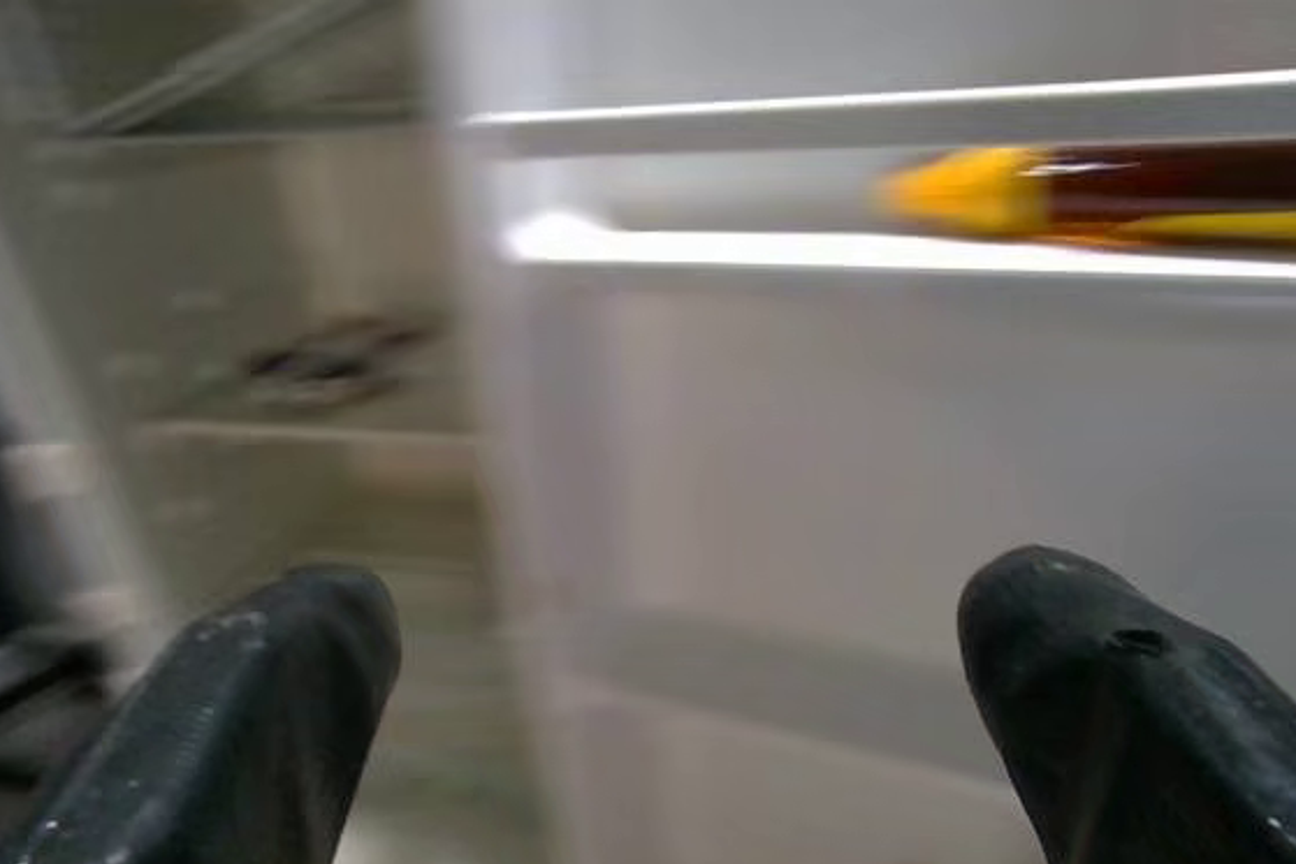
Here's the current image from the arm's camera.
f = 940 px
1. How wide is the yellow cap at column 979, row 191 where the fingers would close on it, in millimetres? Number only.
23
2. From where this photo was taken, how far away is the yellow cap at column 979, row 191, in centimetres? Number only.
28.6
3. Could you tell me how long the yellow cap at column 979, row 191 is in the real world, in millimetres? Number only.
52
